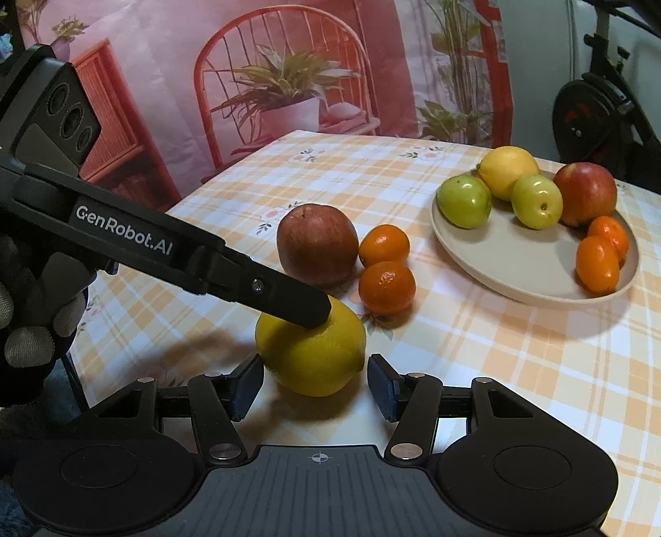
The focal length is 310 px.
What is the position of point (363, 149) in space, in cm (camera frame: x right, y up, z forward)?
(7.2, 21.6, 44.0)

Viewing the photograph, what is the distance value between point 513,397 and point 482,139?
96.9 centimetres

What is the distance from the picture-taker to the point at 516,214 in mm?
216

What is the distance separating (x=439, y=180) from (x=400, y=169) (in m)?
0.059

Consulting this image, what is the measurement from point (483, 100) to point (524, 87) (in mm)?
542

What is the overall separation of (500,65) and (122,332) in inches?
43.06

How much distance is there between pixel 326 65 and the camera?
22.39 inches

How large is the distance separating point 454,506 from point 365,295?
16.2 centimetres

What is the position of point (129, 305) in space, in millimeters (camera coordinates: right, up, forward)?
(-209, -19, 299)

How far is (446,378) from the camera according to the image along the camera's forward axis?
16.0cm

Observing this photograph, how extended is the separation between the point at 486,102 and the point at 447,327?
0.881 metres

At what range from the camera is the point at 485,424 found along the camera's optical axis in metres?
0.060

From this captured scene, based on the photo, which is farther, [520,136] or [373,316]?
[520,136]

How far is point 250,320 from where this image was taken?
23.6 centimetres

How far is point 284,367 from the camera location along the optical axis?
0.444 ft

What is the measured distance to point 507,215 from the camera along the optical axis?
0.238 meters

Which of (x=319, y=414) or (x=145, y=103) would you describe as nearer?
(x=319, y=414)

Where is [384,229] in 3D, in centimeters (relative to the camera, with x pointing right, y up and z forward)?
(5.0, 4.4, 22.2)

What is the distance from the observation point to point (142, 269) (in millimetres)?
82

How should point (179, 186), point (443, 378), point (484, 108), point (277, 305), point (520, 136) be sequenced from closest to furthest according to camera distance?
point (277, 305)
point (443, 378)
point (179, 186)
point (484, 108)
point (520, 136)

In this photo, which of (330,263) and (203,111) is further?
(203,111)

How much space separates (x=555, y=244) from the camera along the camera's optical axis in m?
0.198

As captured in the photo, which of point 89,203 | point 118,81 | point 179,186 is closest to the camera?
point 89,203
